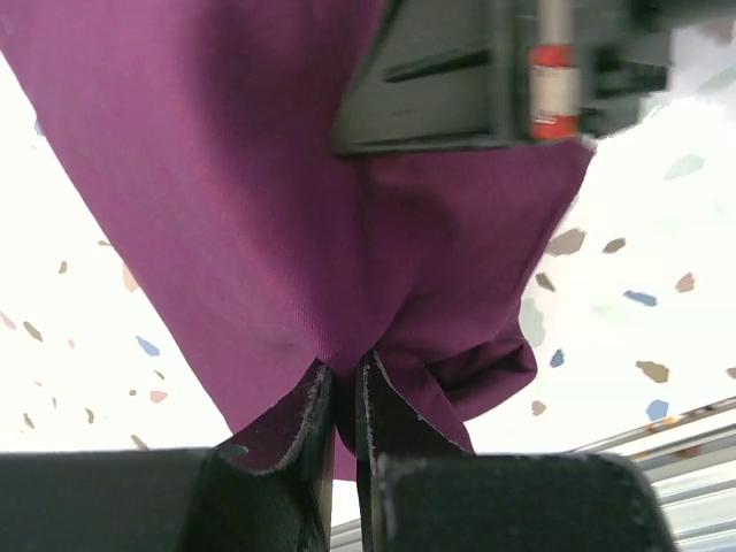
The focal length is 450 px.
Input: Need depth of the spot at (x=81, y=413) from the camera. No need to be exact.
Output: Approx. 14 inches.
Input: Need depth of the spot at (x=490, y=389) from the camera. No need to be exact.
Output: Approx. 8 inches.
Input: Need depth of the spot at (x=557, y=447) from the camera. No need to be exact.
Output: Approx. 10 inches.
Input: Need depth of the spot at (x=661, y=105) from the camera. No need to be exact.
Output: Approx. 7 inches.
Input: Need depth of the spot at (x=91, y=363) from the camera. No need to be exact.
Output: Approx. 13 inches.
